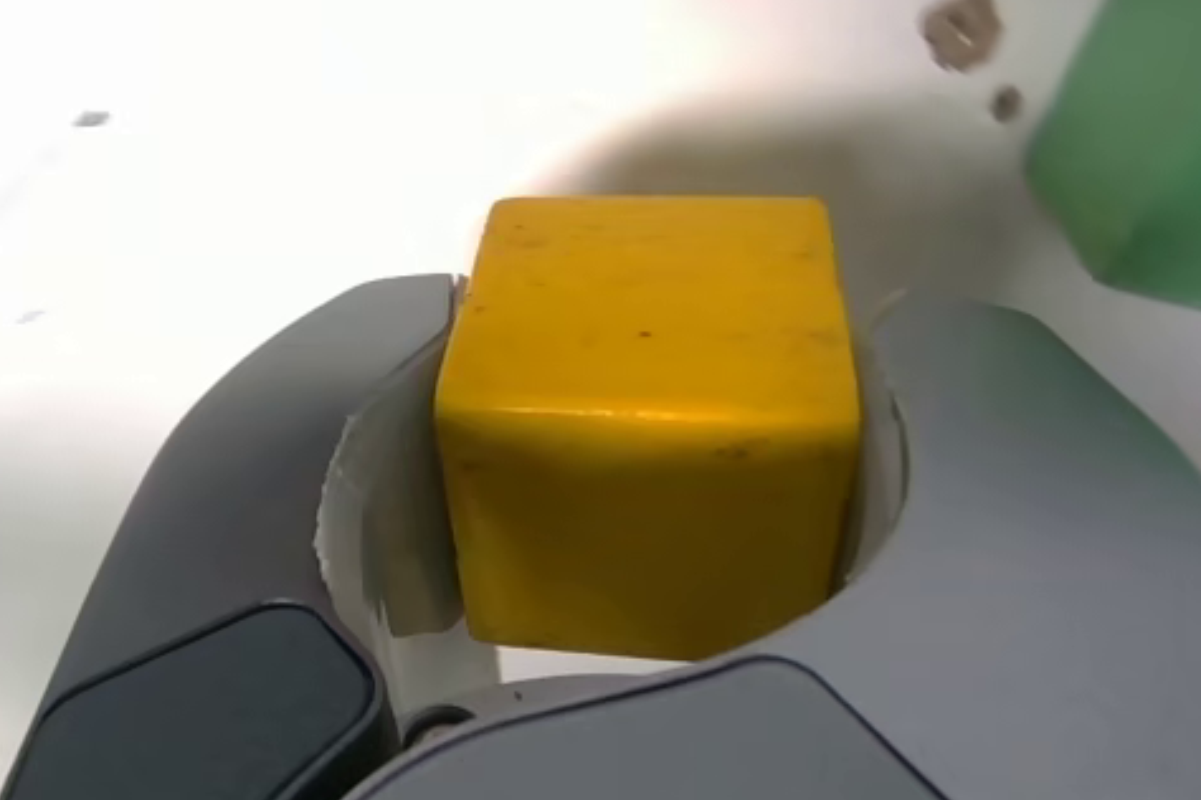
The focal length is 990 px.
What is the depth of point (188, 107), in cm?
17.6
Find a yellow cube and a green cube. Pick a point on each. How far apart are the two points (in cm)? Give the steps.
Yellow cube: at (649, 413), depth ≈ 9.2 cm
Green cube: at (1181, 115), depth ≈ 11.9 cm
Difference across the image ≈ 7.8 cm
Depth difference = 11.9 - 9.2 = 2.7 cm
Distance = √(difference across the image² + depth difference²) = √(7.8² + 2.7²) = 8.3 cm
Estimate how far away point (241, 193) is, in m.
0.185
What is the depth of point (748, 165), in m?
0.166
